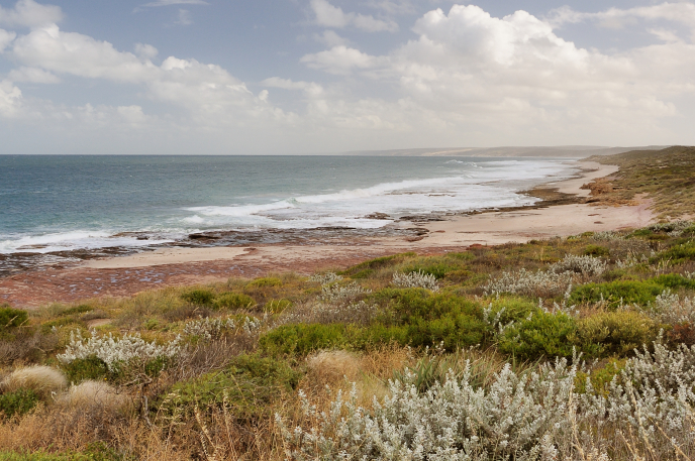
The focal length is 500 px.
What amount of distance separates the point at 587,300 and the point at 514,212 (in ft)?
109

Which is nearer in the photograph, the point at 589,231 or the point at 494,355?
the point at 494,355

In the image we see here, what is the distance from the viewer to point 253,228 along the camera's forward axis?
36.1 m

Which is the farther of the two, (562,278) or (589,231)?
(589,231)

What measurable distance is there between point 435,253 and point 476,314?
53.0 ft

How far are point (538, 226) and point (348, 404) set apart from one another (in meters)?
30.7

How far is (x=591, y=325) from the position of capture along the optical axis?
536 centimetres

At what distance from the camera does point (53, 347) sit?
8.51 m

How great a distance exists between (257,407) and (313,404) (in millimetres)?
465

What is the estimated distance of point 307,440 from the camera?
2889 mm

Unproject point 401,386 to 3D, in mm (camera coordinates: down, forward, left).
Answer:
(1331, 4164, -462)

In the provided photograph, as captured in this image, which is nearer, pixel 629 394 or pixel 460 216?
pixel 629 394

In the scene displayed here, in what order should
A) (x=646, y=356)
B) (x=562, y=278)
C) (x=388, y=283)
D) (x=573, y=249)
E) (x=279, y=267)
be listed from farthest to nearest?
(x=279, y=267)
(x=573, y=249)
(x=388, y=283)
(x=562, y=278)
(x=646, y=356)

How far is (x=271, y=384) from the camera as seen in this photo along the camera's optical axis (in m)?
4.48

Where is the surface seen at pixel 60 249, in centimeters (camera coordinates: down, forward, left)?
(114, 2893, 1600)

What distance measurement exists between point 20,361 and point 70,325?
9.43ft

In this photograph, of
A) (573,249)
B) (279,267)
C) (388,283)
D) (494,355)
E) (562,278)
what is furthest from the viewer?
(279,267)

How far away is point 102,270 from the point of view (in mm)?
22718

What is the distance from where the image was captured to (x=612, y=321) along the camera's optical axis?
5.45 m

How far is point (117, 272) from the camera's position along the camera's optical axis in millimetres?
22102

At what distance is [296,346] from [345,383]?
1727 millimetres

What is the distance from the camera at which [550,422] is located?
2880 mm

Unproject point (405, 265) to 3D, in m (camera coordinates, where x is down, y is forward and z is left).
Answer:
(1.16, 16.02, -1.89)
